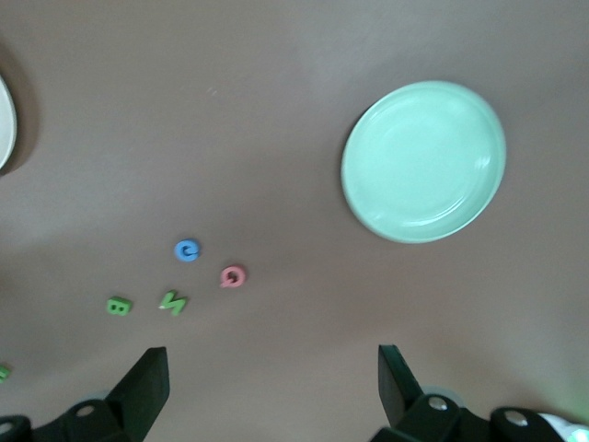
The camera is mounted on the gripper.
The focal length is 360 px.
What's the z-distance of the point at (490, 288) from the camera? Answer in inches. Just the number.
20.3
What's the z-distance of the point at (437, 316) from the camera? Answer in inches. Just the number.
20.9
What's the z-distance of the point at (225, 137) from the camera? Answer in inches. Just the number.
18.2
What's the z-distance of the point at (79, 360) from the camera? Answer in inches. Just the number.
22.7
What's the z-distance of the point at (0, 221) from the camera? Answer in inches. Just the number.
19.9
